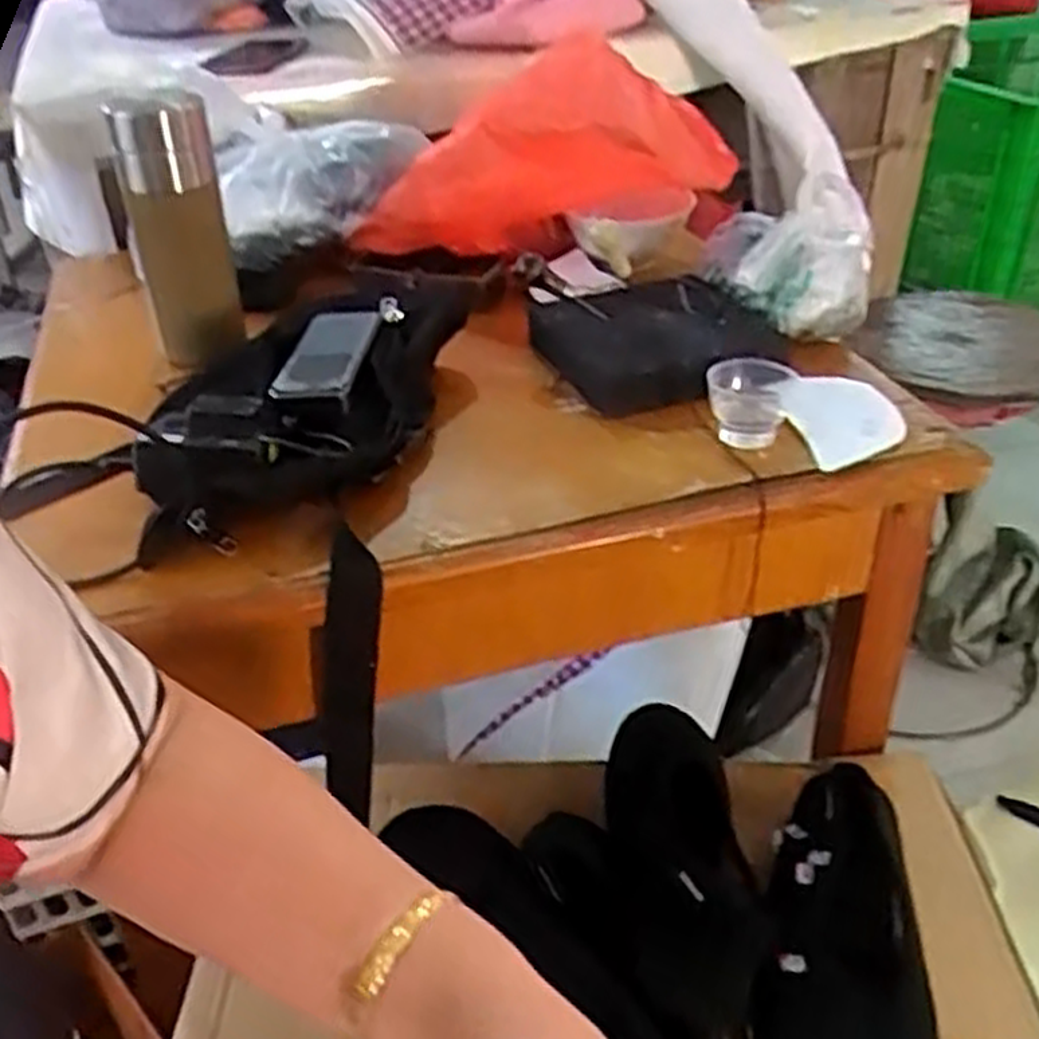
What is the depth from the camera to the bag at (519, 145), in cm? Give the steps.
Opposite edges: (349, 246), (709, 120)
True span across the line of sight ≈ 35.3 cm
Span in the image = √((709 − 349)² + (246 − 120)²) = 381 px
Focal length ≈ 1000 px
Depth = focal length × true span / span in the image = 1000 × 35.3 / 381 = 92.7 cm
